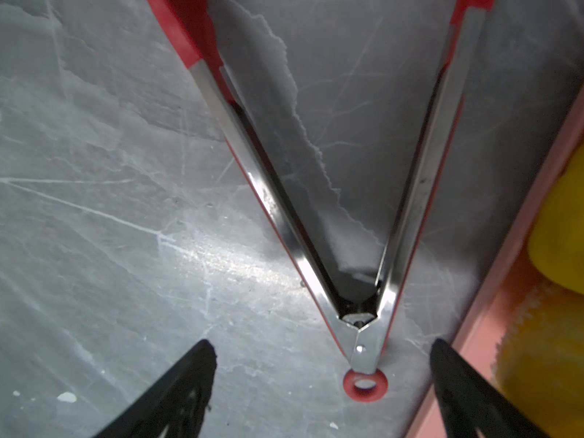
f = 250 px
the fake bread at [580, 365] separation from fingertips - 3.5 inches.
